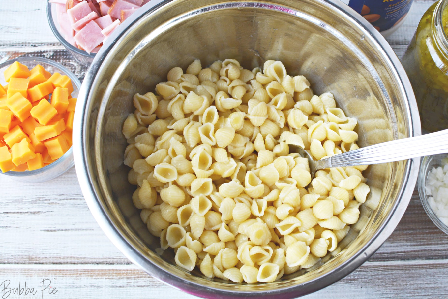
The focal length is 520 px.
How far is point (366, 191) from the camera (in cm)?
43.3
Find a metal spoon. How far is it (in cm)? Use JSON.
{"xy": [395, 149], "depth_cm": 37.6}
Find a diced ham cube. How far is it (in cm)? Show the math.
Location: (120, 7)
Edges: (108, 12), (138, 5)
Apparent size = √((138 - 108)² + (12 - 5)²) = 31 px
Real size ≈ 2.8 cm
Depth = focal length × real size / apparent size = 520 × 2.8 / 31 = 47.0 cm
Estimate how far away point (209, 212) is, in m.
0.433
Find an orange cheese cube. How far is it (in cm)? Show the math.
Location: (49, 130)
Edges: (35, 135), (65, 124)
Apparent size = √((65 - 35)² + (135 - 124)²) = 32 px
Real size ≈ 2.7 cm
Depth = focal length × real size / apparent size = 520 × 2.7 / 32 = 43.9 cm
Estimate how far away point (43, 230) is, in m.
0.474
